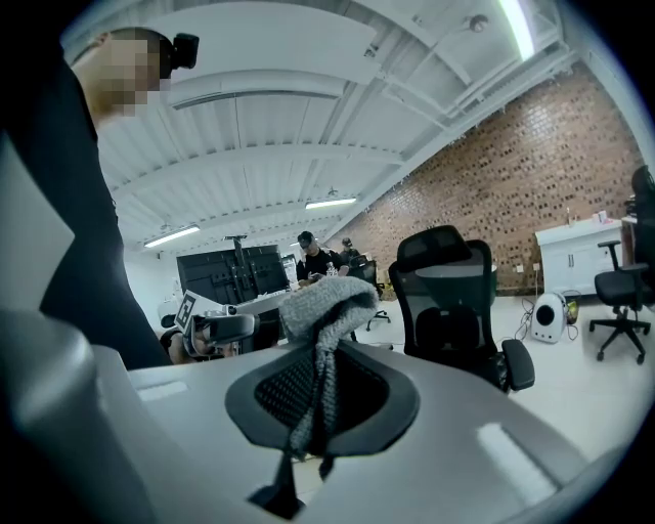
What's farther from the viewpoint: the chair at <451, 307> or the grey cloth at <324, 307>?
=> chair
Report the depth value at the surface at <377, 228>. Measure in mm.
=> 3915
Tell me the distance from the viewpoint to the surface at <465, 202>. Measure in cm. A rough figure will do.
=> 189
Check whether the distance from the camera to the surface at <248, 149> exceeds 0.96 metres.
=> Yes
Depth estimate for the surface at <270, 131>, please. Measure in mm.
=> 1504
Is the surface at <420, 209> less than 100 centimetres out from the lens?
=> No
